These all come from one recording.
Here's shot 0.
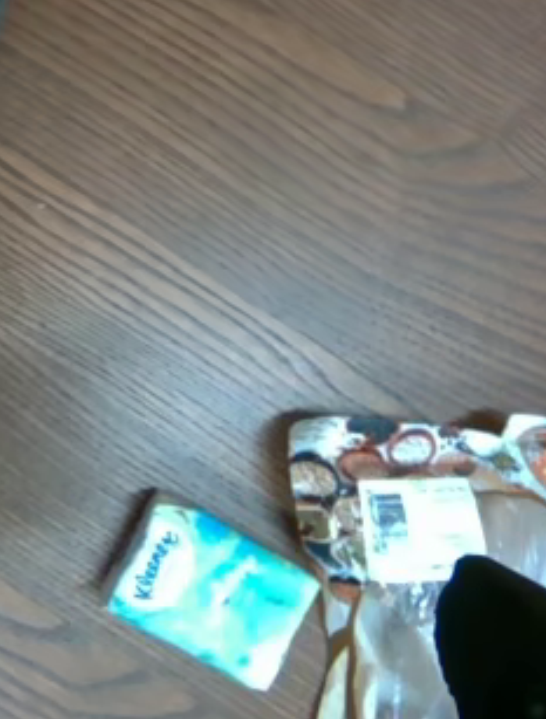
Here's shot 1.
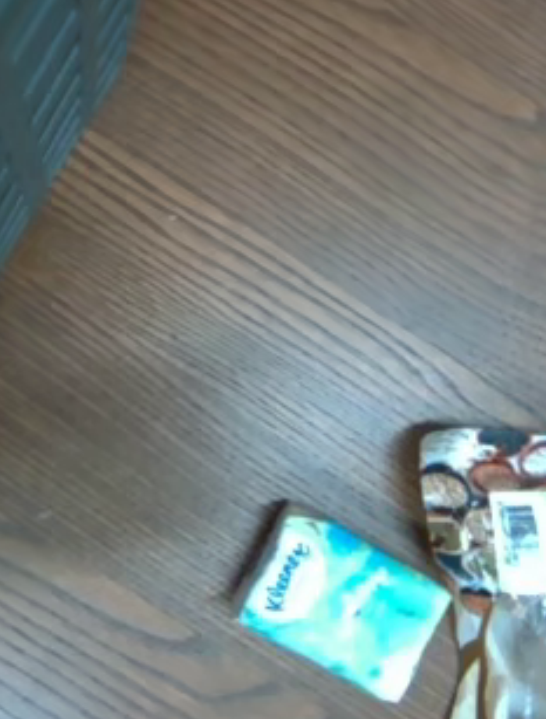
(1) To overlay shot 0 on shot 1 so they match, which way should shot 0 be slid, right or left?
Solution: right
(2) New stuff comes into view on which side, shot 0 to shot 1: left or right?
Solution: left
